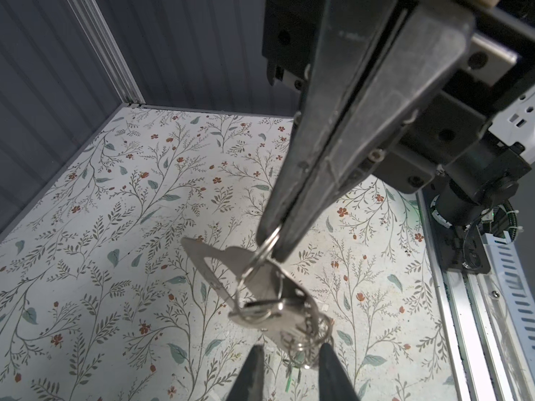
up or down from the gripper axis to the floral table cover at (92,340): down
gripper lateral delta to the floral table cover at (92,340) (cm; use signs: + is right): -25.9
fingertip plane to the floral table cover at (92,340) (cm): 16.3
